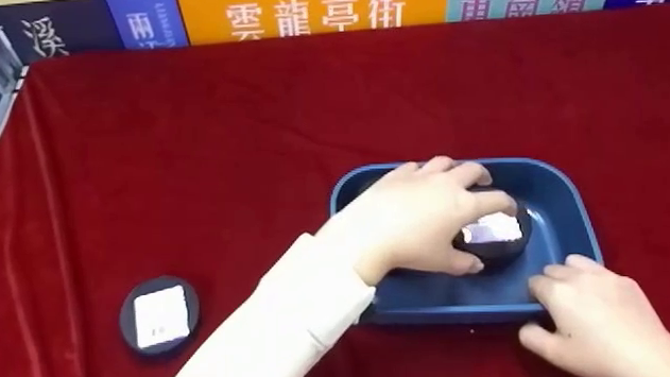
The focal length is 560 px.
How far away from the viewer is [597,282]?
491 millimetres

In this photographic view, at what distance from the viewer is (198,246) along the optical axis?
2.050ft

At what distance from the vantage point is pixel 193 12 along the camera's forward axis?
0.806 m

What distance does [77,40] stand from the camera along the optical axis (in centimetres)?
83.0

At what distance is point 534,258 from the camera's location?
606 millimetres

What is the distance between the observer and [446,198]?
455mm

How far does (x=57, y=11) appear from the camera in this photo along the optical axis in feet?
2.588

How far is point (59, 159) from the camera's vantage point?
2.312ft

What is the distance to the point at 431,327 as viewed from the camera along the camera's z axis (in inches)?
22.15

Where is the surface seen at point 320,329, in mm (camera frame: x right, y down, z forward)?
(-11, 99, 405)
